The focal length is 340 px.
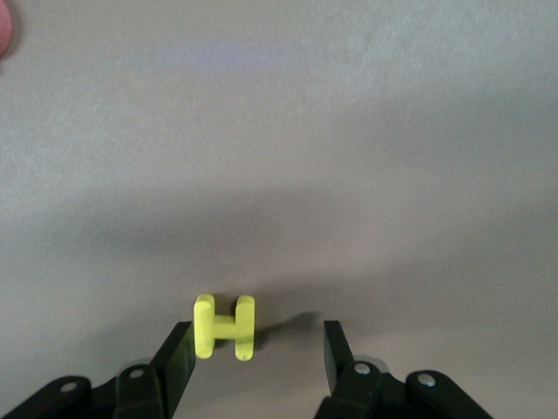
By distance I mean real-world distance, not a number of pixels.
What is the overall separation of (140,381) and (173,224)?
7.5 centimetres

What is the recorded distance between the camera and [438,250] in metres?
0.16

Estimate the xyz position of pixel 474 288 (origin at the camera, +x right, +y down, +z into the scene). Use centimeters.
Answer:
(9.7, 3.9, 16.7)

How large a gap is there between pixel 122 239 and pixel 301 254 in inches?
3.48

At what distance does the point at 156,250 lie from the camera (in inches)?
6.57

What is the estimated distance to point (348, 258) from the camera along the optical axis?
0.17m

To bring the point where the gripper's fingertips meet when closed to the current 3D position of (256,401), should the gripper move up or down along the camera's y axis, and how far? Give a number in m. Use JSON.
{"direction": "down", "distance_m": 0.045}

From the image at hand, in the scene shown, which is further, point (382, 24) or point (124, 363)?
point (124, 363)

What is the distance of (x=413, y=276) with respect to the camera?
16.7 cm

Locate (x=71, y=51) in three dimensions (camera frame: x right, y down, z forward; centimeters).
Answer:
(-9.2, -7.0, 14.7)

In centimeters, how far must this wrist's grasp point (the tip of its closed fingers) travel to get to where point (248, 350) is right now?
1.2

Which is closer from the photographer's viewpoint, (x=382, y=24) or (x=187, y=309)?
(x=382, y=24)

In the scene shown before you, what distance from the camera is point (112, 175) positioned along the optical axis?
15.9cm

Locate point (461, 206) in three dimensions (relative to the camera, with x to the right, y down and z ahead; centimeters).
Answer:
(8.5, -0.2, 15.9)

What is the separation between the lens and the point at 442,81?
5.79 inches

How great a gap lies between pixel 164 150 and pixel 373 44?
10.4 centimetres

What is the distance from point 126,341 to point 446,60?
0.21 metres

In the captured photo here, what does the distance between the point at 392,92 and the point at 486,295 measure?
111mm

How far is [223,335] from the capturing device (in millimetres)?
167

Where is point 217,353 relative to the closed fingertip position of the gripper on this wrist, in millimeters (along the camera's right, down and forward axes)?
(-23, 16, 14)

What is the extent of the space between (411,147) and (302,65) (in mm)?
62

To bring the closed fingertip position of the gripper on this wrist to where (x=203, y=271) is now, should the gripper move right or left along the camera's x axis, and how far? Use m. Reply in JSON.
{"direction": "left", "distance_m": 0.028}

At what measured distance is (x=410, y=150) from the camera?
0.505ft

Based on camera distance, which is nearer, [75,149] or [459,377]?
[75,149]

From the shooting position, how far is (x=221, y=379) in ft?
0.60
